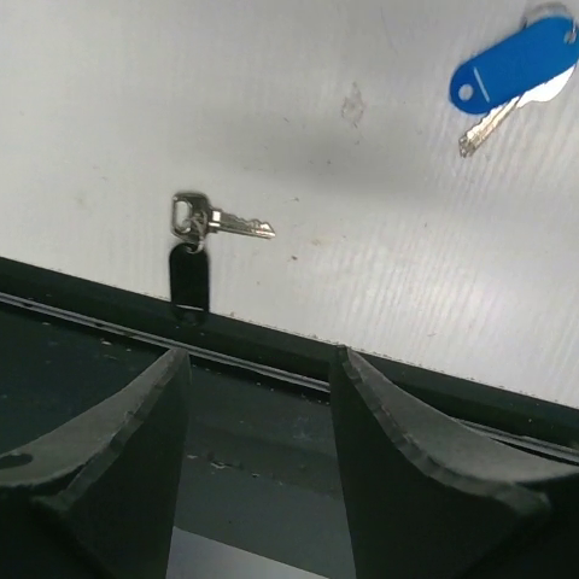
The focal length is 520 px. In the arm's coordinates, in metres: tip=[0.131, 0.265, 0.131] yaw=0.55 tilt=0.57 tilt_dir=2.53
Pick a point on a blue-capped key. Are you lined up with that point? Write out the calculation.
Blue-capped key: pixel (538, 53)
Going straight down, the gripper lands at: (320, 249)
Error right in the image ≈ 0.081 m
Error up in the image ≈ 0.085 m
Image right, in the arm's axes = (cos(yaw), sin(yaw)) = (cos(0.55), sin(0.55)) = (0.853, 0.523)
Image up, in the arm's axes = (-sin(yaw), cos(yaw)) = (-0.523, 0.853)
Move = error right × image right + error up × image up = 0.081 × (0.853, 0.523) + 0.085 × (-0.523, 0.853) = (0.025, 0.115) m
New position = tip + move = (0.131, 0.265) + (0.025, 0.115) = (0.156, 0.380) m
Distance to move = √(0.025² + 0.115²) = 0.118 m
Lined up (within 0.02 m)? 0.118 ≥ 0.02, so no
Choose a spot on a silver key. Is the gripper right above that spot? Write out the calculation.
Silver key: pixel (542, 93)
Going straight down, the gripper lands at: (320, 249)
Error right in the image ≈ 0.086 m
Error up in the image ≈ 0.072 m
Image right, in the arm's axes = (cos(yaw), sin(yaw)) = (cos(0.55), sin(0.55)) = (0.853, 0.523)
Image up, in the arm's axes = (-sin(yaw), cos(yaw)) = (-0.523, 0.853)
Move = error right × image right + error up × image up = 0.086 × (0.853, 0.523) + 0.072 × (-0.523, 0.853) = (0.036, 0.106) m
New position = tip + move = (0.131, 0.265) + (0.036, 0.106) = (0.167, 0.371) m
Distance to move = √(0.036² + 0.106²) = 0.112 m
Lined up (within 0.02 m)? 0.112 ≥ 0.02, so no
